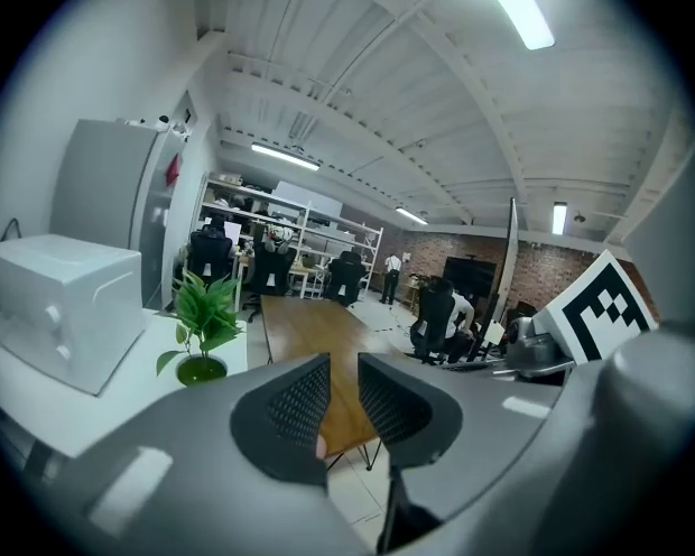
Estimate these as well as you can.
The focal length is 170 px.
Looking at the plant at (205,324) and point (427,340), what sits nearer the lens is the plant at (205,324).
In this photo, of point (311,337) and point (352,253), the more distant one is point (352,253).
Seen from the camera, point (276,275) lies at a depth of 1.95 m.
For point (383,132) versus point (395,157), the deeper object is point (395,157).
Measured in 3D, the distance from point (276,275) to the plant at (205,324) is 1.86 m.
